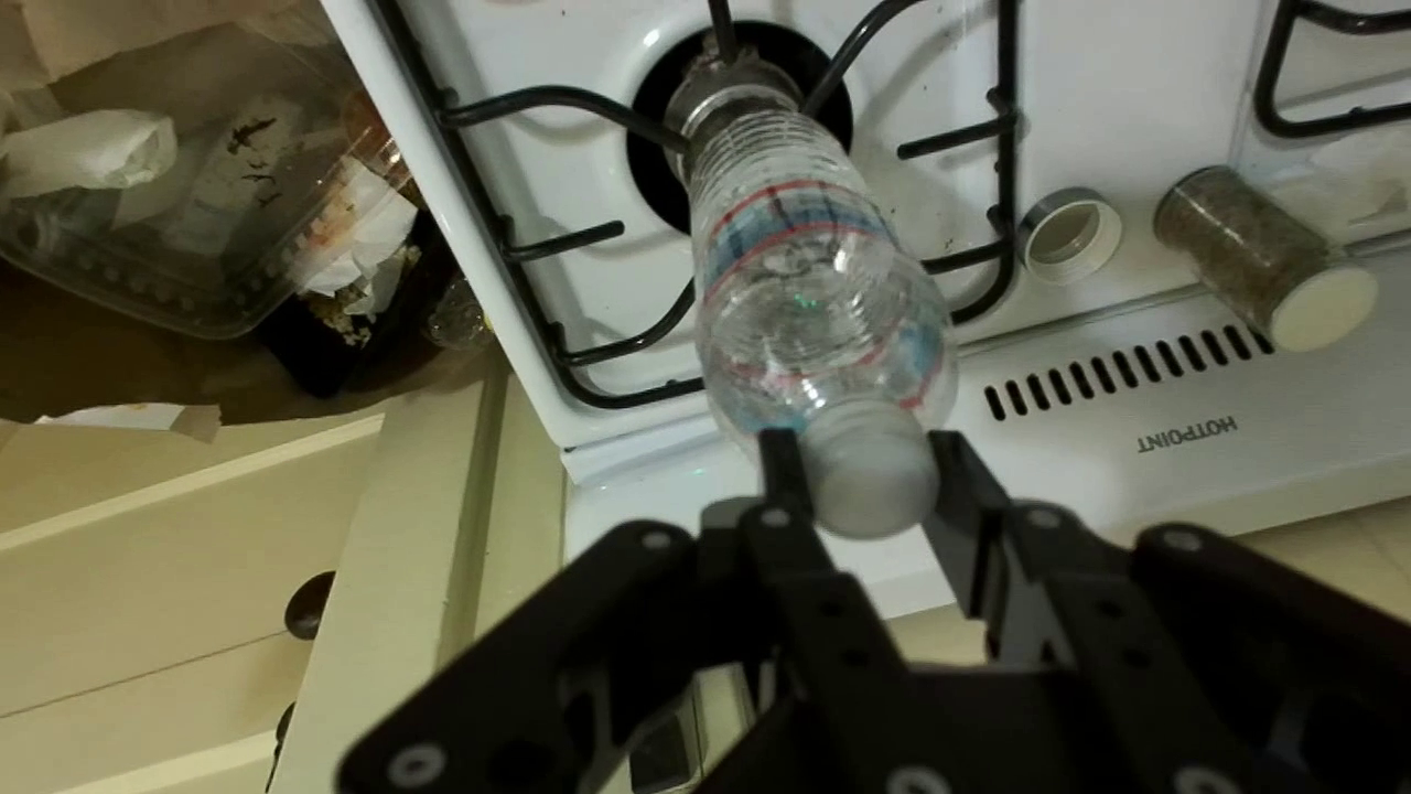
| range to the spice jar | 32.8 cm. |
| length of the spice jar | 9.7 cm. |
